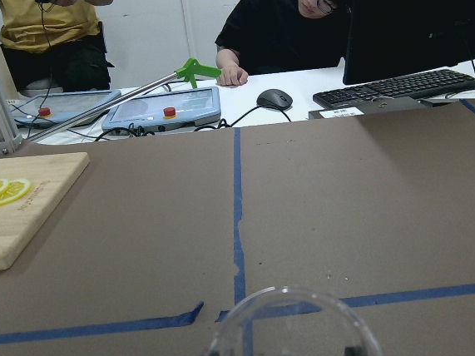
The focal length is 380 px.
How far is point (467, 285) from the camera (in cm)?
32.9
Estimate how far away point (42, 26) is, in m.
1.529
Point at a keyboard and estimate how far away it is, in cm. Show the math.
Pixel: (428, 84)
Edge pixels: (317, 102), (471, 77)
Span in the image = √((471 - 317)² + (102 - 77)²) = 156 px
Real span ≈ 43.9 cm
Depth = focal length × real span / span in the image = 380 × 43.9 / 156 = 106.9 cm
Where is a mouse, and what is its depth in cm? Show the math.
Pixel: (274, 96)
Edge pixels: (260, 95), (292, 101)
Span in the image = √((292 - 260)² + (101 - 95)²) = 33 px
Real span ≈ 9.0 cm
Depth = focal length × real span / span in the image = 380 × 9.0 / 33 = 103.6 cm
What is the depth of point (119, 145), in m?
0.647
